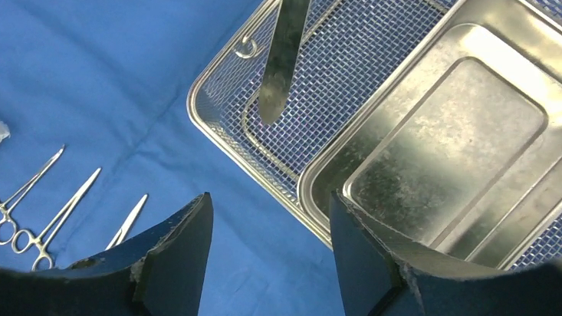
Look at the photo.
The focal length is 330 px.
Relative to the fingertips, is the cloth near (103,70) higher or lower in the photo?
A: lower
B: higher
B
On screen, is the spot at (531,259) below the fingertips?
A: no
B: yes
B
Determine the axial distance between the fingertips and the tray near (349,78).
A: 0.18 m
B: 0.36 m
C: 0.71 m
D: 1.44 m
A
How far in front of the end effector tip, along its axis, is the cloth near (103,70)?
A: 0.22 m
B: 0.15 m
A
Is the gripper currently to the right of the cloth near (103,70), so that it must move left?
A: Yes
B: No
A
